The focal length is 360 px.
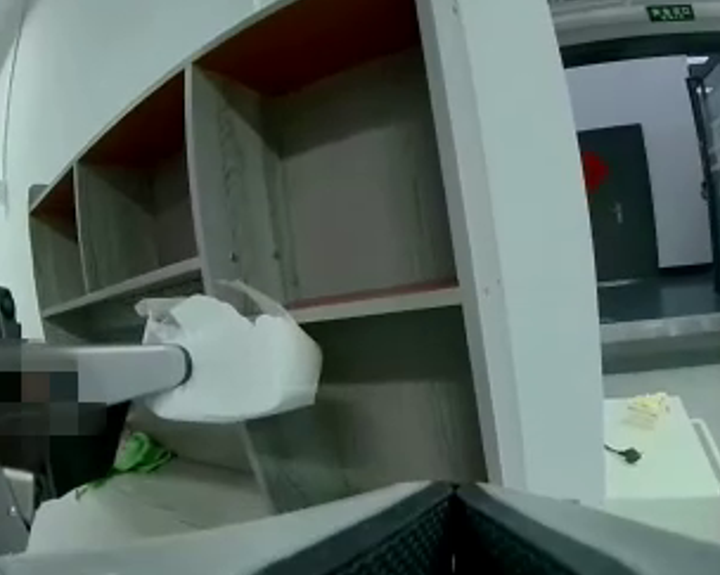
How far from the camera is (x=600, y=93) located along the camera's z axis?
2828 mm

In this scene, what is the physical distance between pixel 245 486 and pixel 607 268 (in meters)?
3.827

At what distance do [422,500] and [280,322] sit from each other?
0.150m

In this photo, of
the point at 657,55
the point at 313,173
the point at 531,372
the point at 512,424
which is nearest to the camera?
the point at 512,424

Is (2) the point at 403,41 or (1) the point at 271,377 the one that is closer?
(1) the point at 271,377

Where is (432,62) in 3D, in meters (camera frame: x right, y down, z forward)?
(0.042, -0.154, 0.221)

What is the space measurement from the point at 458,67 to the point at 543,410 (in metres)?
0.338

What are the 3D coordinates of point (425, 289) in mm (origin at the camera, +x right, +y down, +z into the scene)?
(48, 2, 264)

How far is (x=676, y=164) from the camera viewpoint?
2.539 metres

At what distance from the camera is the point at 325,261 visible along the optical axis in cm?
43.7

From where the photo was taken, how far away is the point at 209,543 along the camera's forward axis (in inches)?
2.77

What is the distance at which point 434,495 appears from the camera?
0.092 m

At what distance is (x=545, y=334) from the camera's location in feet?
1.030

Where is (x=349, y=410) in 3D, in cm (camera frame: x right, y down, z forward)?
(-1.7, 15.6, 44.8)

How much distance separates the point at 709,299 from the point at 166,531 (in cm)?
365.0

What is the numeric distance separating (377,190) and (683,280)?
3952 millimetres

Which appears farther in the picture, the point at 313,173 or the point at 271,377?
the point at 313,173

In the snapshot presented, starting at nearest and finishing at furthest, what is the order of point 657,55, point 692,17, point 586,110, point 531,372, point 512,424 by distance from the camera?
point 512,424 < point 531,372 < point 692,17 < point 657,55 < point 586,110

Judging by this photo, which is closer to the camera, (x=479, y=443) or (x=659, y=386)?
(x=479, y=443)

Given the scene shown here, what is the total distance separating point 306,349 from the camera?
23.3 cm

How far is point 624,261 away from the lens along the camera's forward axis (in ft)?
9.976

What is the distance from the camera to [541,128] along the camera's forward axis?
296mm

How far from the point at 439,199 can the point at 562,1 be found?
116.87 inches
